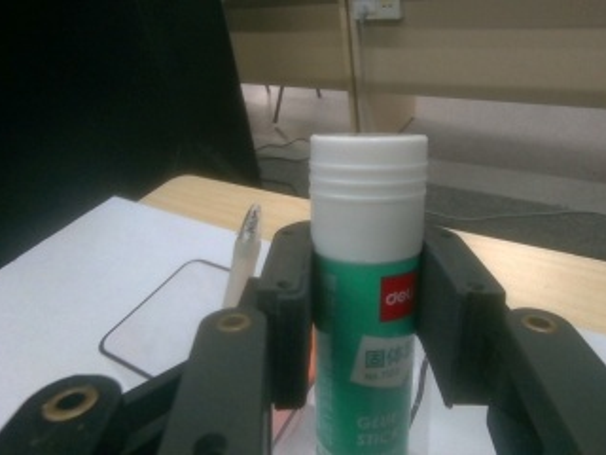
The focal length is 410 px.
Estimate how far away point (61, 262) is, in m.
0.396
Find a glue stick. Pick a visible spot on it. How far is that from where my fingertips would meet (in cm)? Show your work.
Where the fingertips would meet: at (359, 251), depth ≈ 11.2 cm
Glue stick: at (368, 167), depth ≈ 6.9 cm
Forward = object depth - fingertip depth = 6.9 - 11.2 = -4.3 cm
Right of the fingertips ≈ -0.2 cm
Down from the fingertips ≈ -1.7 cm
Total distance = √(forward² + right² + down²) = √((-4.3)² + (-0.2)² + (-1.7)²) = 4.6 cm
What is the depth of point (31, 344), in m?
0.316
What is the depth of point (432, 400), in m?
0.239
